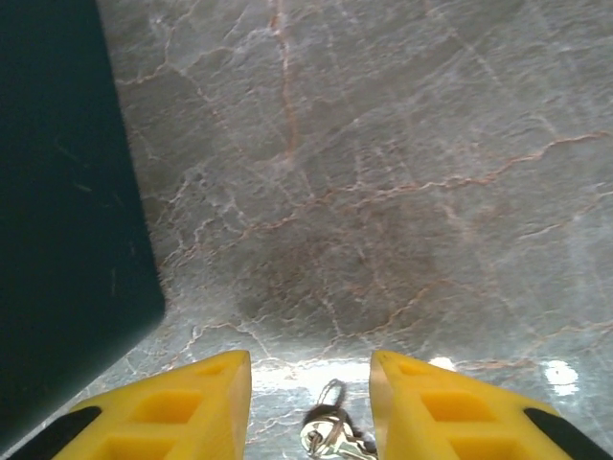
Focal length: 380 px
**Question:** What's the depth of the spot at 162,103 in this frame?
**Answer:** Its depth is about 10.7 centimeters.

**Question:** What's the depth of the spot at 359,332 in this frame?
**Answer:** Its depth is about 11.1 centimeters.

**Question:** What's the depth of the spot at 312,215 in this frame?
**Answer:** Its depth is about 10.7 centimeters.

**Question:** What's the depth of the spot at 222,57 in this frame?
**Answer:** Its depth is about 10.3 centimeters.

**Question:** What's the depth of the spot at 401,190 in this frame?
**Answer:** Its depth is about 10.3 centimeters.

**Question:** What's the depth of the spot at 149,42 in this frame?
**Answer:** Its depth is about 10.5 centimeters.

